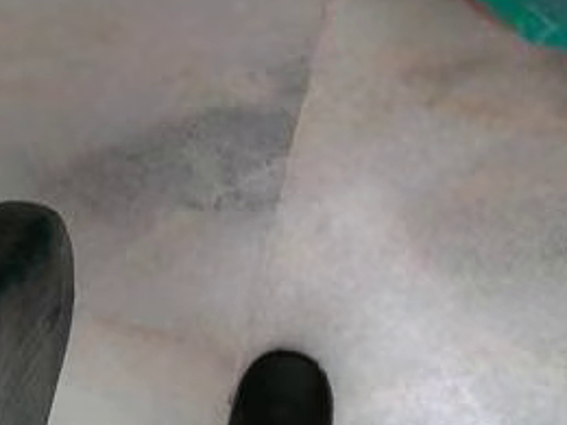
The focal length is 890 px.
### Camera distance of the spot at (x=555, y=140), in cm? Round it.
Estimated at 65 cm.

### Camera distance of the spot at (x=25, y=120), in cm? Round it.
Estimated at 66 cm.

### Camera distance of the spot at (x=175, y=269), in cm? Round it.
Estimated at 65 cm.

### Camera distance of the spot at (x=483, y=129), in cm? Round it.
Estimated at 65 cm.

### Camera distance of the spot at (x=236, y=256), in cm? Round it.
Estimated at 65 cm.

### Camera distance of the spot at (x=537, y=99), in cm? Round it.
Estimated at 65 cm.

